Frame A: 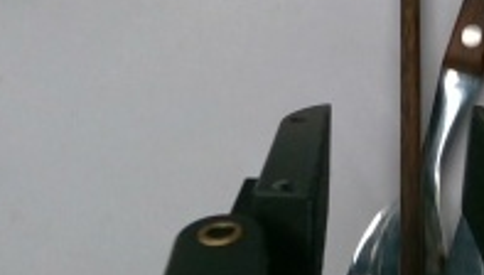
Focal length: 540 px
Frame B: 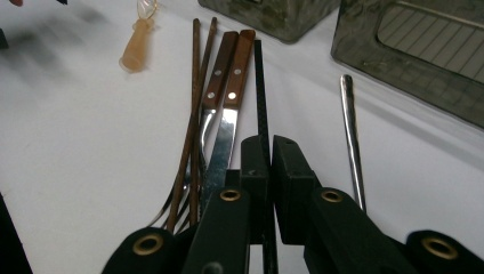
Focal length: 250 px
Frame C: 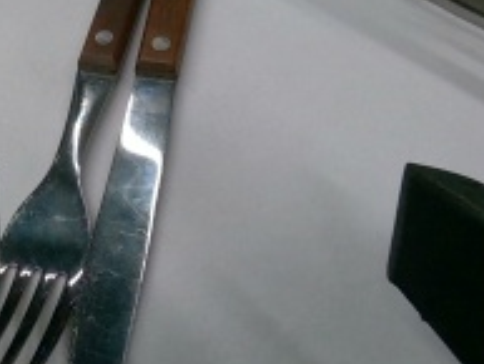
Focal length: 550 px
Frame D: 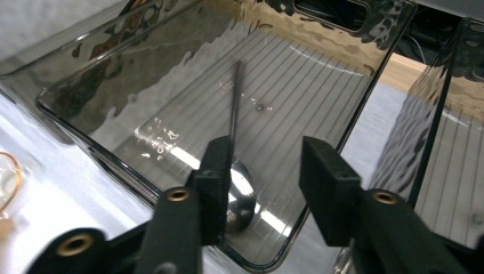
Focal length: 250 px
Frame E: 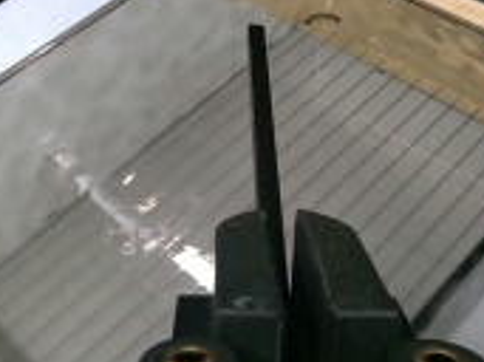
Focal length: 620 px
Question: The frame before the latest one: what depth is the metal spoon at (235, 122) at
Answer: Around 226 millimetres.

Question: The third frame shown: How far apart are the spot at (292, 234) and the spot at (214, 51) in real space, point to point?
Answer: Around 70 millimetres.

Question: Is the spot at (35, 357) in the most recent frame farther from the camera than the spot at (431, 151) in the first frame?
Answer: Yep.

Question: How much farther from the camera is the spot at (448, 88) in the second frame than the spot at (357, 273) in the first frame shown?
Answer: 27 millimetres.

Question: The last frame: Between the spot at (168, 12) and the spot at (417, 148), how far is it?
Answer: Around 118 millimetres.

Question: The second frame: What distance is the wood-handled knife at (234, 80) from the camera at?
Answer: Around 211 millimetres.

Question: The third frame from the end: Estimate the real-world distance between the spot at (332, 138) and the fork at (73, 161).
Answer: Around 74 millimetres.

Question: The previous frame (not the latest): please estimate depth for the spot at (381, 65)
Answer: Around 165 millimetres.

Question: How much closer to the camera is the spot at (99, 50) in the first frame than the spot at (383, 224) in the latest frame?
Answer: 36 millimetres.

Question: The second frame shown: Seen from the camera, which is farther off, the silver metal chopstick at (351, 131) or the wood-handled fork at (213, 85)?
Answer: The wood-handled fork.

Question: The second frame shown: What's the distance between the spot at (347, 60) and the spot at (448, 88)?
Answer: Around 73 millimetres.

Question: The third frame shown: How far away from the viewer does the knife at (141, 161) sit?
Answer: Around 150 millimetres.

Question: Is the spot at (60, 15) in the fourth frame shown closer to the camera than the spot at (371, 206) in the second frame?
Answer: Nope.

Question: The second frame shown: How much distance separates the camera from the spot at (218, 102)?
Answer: Around 207 millimetres.

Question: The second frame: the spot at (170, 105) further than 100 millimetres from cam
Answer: Yep.

